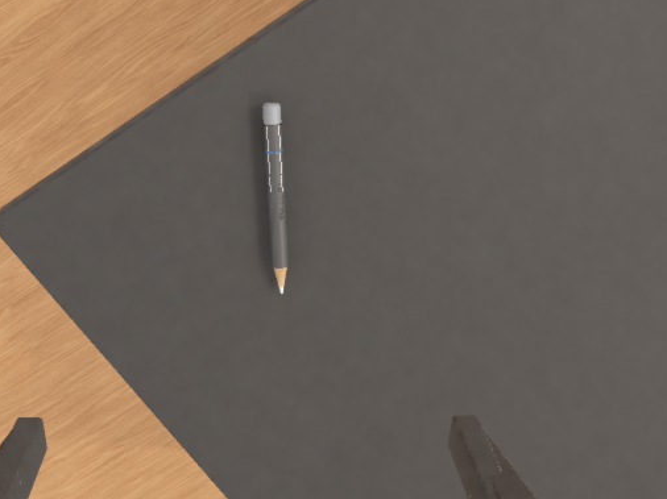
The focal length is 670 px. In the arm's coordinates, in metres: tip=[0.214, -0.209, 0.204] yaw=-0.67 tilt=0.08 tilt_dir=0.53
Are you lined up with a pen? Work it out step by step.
Pen: pixel (276, 190)
Spot straight below the gripper: (236, 160)
Offset right in the picture ≈ 0.022 m
Offset up in the picture ≈ -0.015 m
Picture right, in the arm's axes = (cos(yaw), sin(yaw)) = (cos(-0.67), sin(-0.67)) = (0.784, -0.621)
Picture up, in the arm's axes = (-sin(yaw), cos(yaw)) = (0.621, 0.784)
Move = offset right × picture right + offset up × picture up = 0.022 × (0.784, -0.621) + (-0.015) × (0.621, 0.784) = (0.008, -0.025) m
New position = tip + move = (0.214, -0.209) + (0.008, -0.025) = (0.222, -0.234) m
Length of the move = √(0.008² + (-0.025)²) = 0.026 m
Lined up (within 0.02 m)? 0.026 ≥ 0.02, so no
